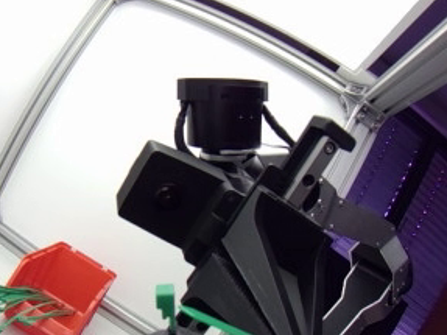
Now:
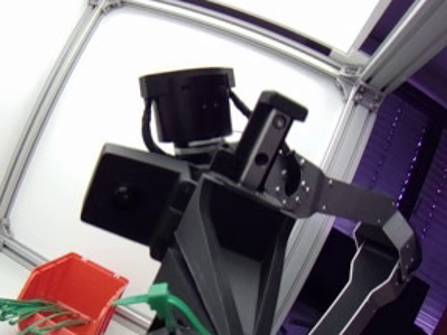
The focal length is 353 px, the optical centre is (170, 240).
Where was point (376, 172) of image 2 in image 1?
[364, 187]
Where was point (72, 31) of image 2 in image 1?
[82, 19]
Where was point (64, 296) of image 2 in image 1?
[51, 286]
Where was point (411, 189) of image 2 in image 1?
[398, 207]
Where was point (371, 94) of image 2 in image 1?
[373, 114]
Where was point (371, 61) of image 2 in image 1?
[378, 83]
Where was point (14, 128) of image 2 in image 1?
[14, 111]
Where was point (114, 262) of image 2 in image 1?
[103, 255]
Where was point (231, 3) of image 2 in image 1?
[245, 9]
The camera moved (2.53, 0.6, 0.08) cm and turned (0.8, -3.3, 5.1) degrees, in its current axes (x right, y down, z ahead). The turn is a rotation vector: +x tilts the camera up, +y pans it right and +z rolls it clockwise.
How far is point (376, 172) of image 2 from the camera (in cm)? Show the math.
Match in image 1: (364, 187)
Lens distortion: too large to triangulate
Depth by eye ≈ 219.4 cm
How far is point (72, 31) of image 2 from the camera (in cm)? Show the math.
Match in image 1: (82, 19)
Lens distortion: too large to triangulate
Depth by eye ≈ 80.8 cm
